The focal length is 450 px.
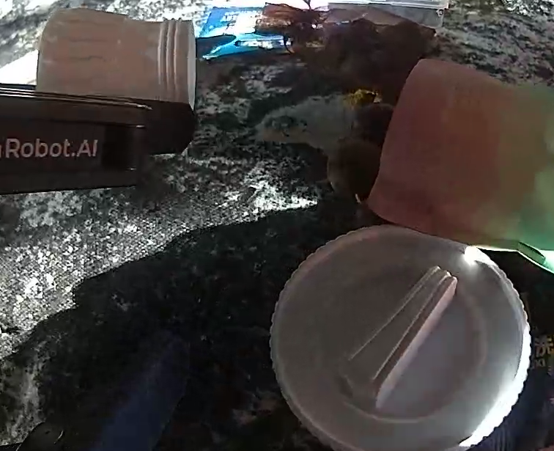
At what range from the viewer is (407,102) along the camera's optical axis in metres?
0.124

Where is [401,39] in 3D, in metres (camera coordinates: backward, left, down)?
(-0.198, -0.057, -0.089)

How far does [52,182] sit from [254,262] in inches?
2.66

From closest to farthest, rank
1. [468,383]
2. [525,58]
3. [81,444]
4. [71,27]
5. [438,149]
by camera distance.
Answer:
[81,444] < [468,383] < [438,149] < [71,27] < [525,58]

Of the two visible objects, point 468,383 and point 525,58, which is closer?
point 468,383

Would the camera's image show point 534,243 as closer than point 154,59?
Yes

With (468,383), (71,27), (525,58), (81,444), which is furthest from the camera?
(525,58)

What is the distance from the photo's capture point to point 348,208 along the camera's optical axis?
0.491ft

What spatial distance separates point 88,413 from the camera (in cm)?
8.0

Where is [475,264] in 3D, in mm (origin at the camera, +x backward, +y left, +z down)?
(-106, -50, 10)

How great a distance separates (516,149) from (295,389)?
8.9 cm

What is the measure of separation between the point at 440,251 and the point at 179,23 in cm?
12.7

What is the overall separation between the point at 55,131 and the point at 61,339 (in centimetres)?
7.2

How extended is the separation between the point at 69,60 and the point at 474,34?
0.188 m

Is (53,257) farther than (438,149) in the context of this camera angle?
Yes

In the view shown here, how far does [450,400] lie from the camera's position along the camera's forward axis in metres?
0.091

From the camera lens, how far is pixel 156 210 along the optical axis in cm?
16.2

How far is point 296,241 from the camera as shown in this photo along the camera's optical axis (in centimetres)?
14.5

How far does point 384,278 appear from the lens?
11.0cm

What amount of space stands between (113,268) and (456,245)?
4.38 inches

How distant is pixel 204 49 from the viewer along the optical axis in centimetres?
22.0

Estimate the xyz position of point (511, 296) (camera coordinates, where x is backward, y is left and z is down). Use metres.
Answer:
(-0.099, -0.057, 0.018)

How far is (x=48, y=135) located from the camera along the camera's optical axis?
100 millimetres
